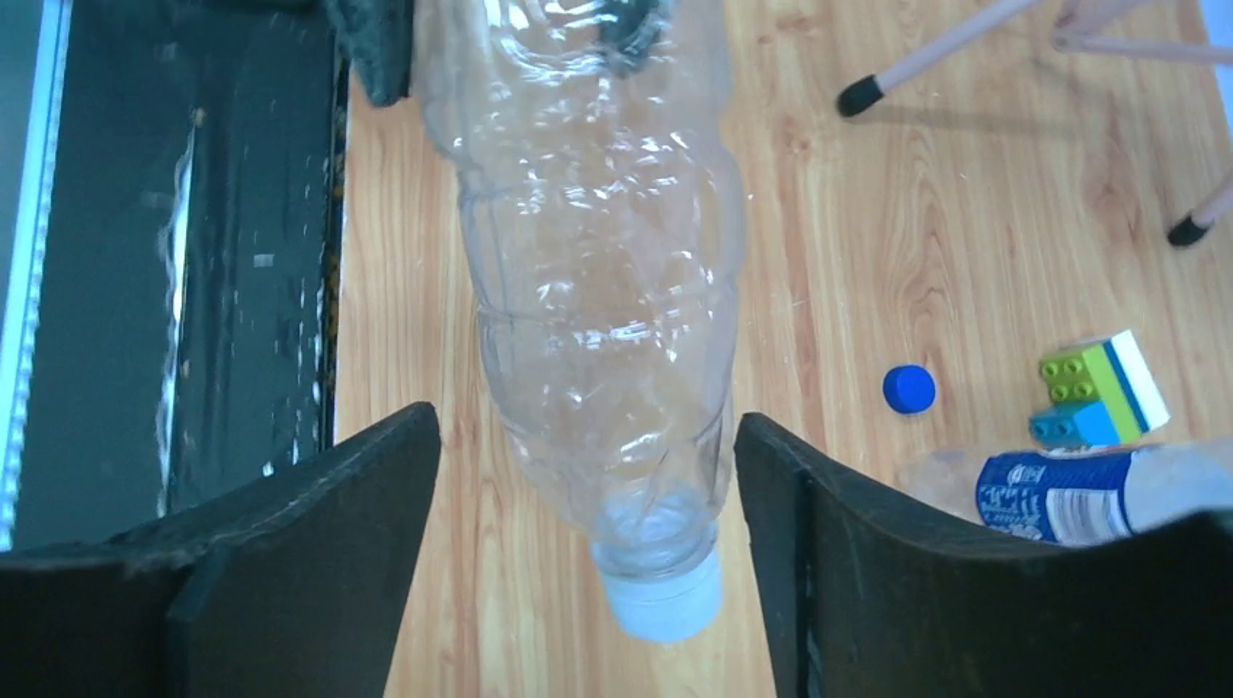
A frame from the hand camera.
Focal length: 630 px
The true width of the dark blue round screw cap is 3.2 cm.
The distance between the lens and the dark blue round screw cap is 38.0 cm.
Between the dark blue round screw cap at 909,388 and the bottle at 576,90, the distance is 34.3 cm.
